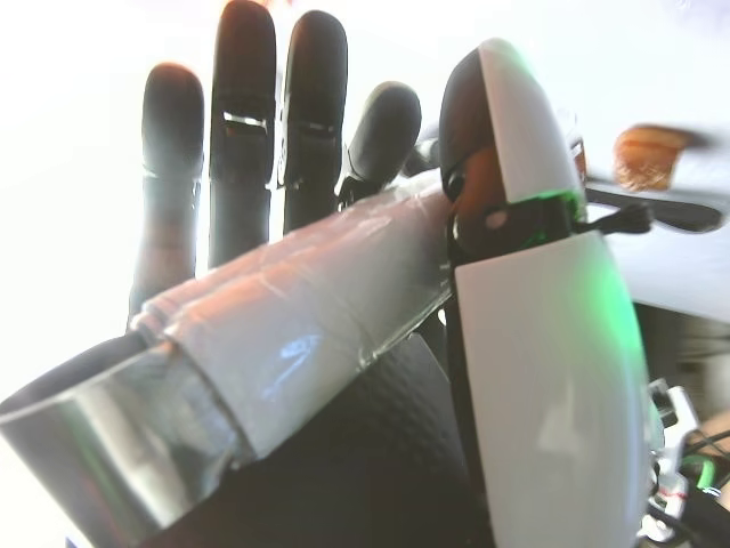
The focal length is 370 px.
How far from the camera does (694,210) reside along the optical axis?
0.901 feet

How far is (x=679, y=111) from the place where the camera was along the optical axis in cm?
21.0

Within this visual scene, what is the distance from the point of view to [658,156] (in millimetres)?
233

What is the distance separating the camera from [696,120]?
0.211 meters

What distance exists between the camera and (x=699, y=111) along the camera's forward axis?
8.04 inches

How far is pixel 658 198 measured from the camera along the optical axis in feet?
0.946

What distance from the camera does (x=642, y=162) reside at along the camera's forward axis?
0.775 ft

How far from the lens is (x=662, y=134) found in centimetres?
23.0

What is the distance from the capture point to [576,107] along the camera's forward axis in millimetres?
239
